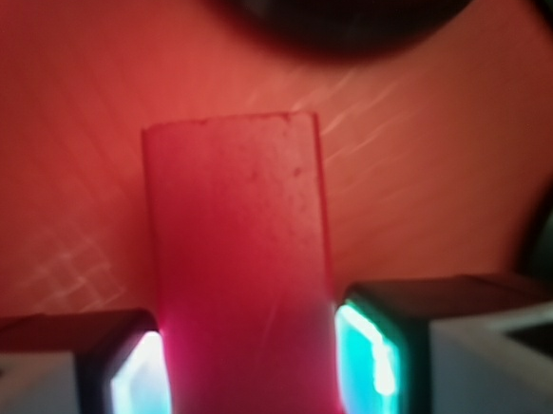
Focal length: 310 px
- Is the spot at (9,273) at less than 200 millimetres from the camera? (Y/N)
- Y
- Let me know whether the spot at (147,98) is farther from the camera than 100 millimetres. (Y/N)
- N
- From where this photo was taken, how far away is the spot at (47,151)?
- 83 millimetres
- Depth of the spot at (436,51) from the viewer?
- 99 millimetres
